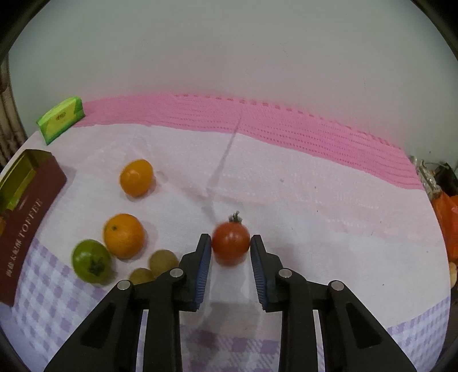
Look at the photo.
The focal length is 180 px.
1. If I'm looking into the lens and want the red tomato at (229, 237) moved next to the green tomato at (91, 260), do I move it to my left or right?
right
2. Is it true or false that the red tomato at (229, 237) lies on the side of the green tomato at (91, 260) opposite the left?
true
